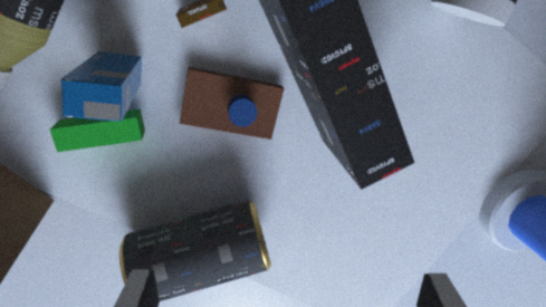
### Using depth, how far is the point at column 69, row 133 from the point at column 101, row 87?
4.1 inches

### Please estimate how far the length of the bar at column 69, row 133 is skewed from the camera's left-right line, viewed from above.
5 degrees

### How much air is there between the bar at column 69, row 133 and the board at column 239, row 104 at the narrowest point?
1.2 inches

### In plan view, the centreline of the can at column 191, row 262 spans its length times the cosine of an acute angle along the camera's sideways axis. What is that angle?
13 degrees

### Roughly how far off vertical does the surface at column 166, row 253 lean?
47 degrees

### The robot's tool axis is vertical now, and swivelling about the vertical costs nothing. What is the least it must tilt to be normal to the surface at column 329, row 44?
0 degrees

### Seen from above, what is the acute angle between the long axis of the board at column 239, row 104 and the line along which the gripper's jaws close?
13 degrees

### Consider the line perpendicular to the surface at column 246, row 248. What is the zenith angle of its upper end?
19 degrees

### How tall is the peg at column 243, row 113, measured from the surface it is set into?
0.6 inches

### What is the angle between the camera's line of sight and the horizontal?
66 degrees

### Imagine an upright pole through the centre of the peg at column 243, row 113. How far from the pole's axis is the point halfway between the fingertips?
0.4 inches

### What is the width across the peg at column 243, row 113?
0.9 inches

